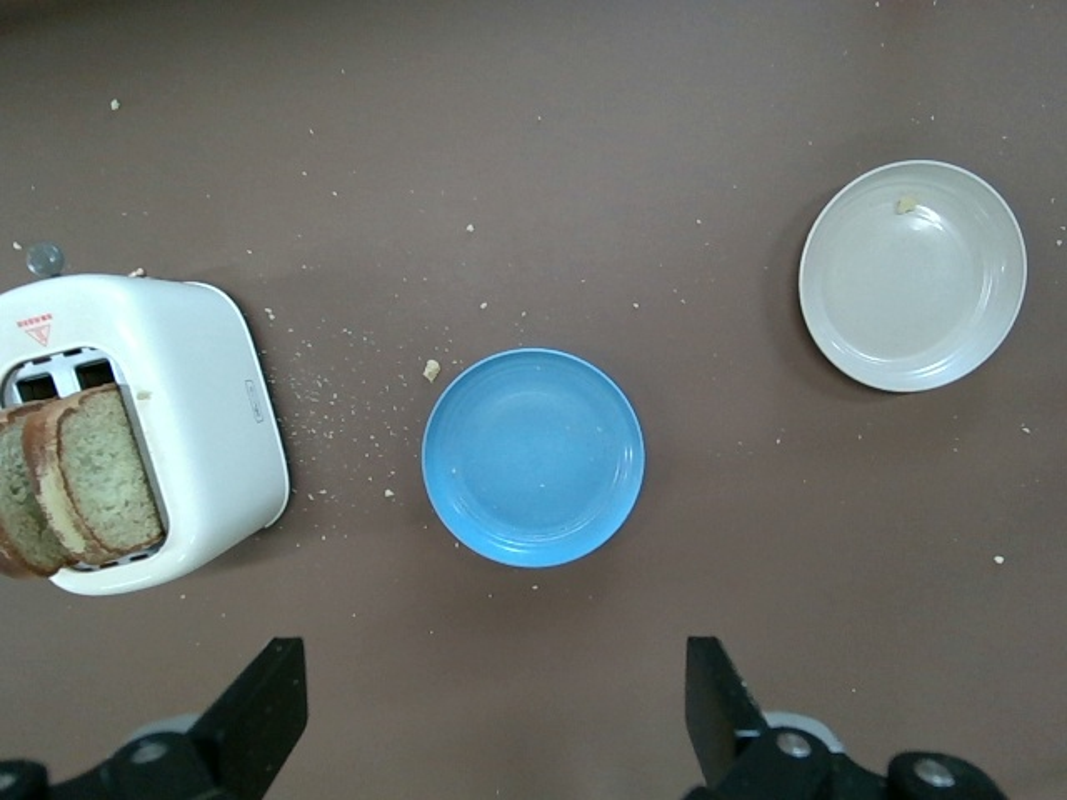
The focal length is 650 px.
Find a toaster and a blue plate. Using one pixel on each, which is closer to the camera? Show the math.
Toaster: pixel (169, 340), depth ≈ 45.0 cm
Blue plate: pixel (530, 445), depth ≈ 59.0 cm
Depths: 45.0 < 59.0
Answer: toaster
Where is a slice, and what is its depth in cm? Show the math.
Position in the image: (84, 457)
Opposite edges: (63, 399), (115, 558)
Size in the image = √((115 - 63)² + (558 - 399)²) = 167 px
True size ≈ 10.5 cm
Distance from the camera = focal length · true size / size in the image = 650 · 10.5 / 167 = 40.9 cm
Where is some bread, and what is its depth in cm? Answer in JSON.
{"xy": [30, 550], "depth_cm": 39.0}
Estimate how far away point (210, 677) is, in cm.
62.3
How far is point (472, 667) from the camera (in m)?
0.620
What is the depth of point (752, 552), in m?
0.605
